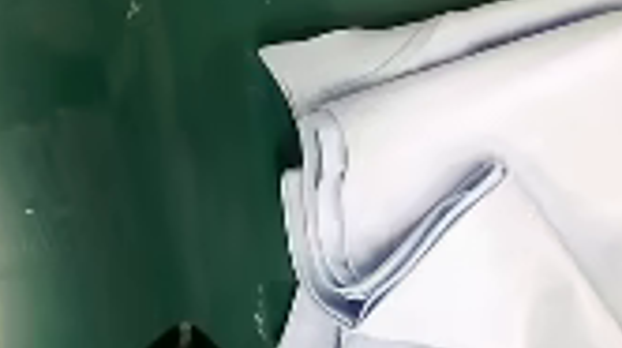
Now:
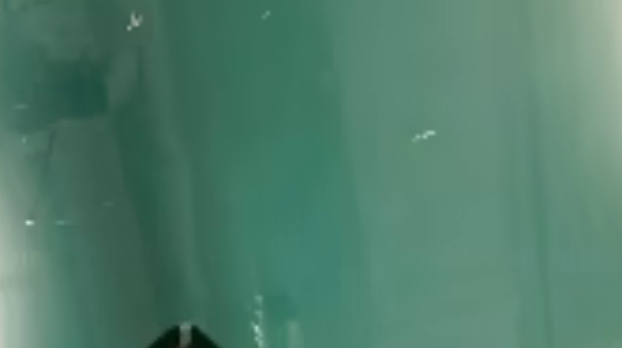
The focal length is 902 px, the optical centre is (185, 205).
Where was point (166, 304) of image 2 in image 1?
[169, 294]
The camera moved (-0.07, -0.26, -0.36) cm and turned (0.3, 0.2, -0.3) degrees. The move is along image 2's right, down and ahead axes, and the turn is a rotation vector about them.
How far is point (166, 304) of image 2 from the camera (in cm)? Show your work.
Same point in image 1: (169, 294)
Lens distortion: small
With the camera's turn undone = (169, 294) rotated by (-0.3, -0.2, 0.3) degrees = (165, 299)
Shift in y = 299 - 304 = -5 px, too small to triangulate
Estimated depth ≈ 38.3 cm
